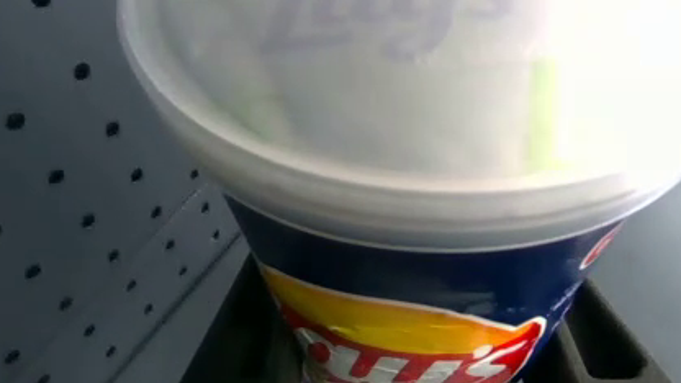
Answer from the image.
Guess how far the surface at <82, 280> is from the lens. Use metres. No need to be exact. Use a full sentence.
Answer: From the lens, the surface at <82, 280> is about 0.22 metres away.
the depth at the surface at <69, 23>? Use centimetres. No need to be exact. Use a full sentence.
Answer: The range from the camera to the surface at <69, 23> is 18 centimetres.
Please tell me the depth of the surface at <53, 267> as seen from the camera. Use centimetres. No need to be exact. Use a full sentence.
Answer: In camera coordinates, the surface at <53, 267> has a depth of 21 centimetres.
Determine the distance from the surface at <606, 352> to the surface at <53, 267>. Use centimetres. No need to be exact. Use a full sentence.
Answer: The direct distance between the surface at <606, 352> and the surface at <53, 267> works out to 20 centimetres.
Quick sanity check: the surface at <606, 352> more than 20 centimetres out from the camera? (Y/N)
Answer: N
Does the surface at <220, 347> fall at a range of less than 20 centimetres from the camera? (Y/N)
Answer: Y
